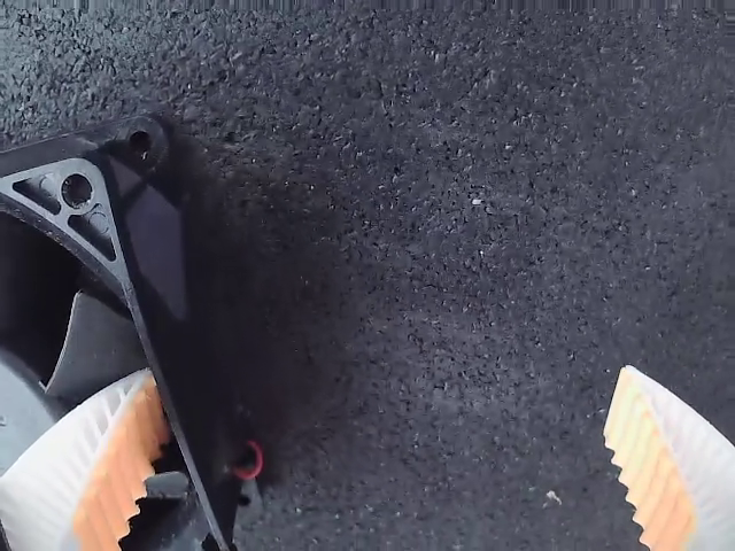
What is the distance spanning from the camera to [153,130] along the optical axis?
3.87 inches

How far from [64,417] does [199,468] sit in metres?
0.027

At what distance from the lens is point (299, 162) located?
10.6 centimetres

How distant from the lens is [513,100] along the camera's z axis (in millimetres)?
102

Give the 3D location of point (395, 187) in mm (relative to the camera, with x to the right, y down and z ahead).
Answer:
(3, -18, 109)

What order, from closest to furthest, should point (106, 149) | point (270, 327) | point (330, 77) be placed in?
point (106, 149) → point (330, 77) → point (270, 327)

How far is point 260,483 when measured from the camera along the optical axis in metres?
0.139

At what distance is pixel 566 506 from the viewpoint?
0.479 ft

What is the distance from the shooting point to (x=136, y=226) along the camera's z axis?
0.274ft

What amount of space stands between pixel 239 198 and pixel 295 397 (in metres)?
0.044

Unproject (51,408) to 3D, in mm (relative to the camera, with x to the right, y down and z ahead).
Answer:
(-56, 20, 94)

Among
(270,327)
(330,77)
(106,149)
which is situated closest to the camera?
(106,149)

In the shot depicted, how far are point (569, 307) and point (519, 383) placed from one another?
0.78 inches

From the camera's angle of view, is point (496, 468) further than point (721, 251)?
Yes

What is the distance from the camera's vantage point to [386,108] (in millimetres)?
102

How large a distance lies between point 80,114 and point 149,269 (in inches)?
1.50

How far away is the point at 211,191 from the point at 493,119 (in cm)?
5.1

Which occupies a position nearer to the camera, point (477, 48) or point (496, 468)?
point (477, 48)

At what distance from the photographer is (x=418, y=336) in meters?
0.122

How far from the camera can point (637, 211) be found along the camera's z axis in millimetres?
111

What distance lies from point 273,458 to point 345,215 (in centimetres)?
5.9

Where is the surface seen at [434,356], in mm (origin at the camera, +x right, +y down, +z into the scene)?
(11, 13, 124)

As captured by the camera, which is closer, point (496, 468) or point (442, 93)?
point (442, 93)
